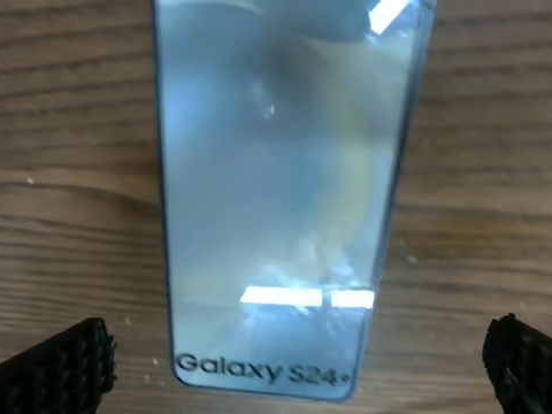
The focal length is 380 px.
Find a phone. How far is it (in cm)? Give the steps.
Location: (280, 197)
Edges: (161, 200), (392, 200)
Size in pixels = 392 - 161 = 231 px
Physical size: about 7.5 cm
Distance from the camera = focal length * physical size / size in pixels = 380 * 7.5 / 231 = 12.3 cm
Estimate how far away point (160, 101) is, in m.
0.111
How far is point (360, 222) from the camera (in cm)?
12.2
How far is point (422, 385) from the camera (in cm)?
15.9
